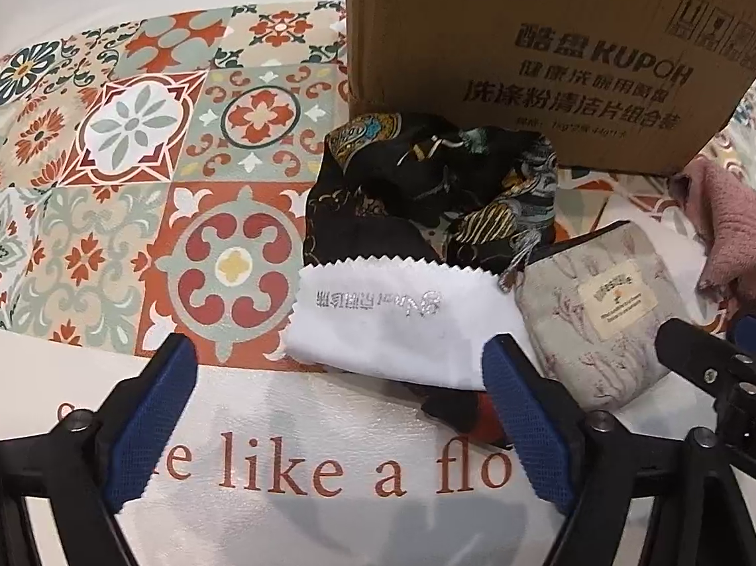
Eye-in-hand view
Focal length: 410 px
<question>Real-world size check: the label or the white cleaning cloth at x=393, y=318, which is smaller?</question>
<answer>the label</answer>
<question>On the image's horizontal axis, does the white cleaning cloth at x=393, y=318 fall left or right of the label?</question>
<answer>left</answer>
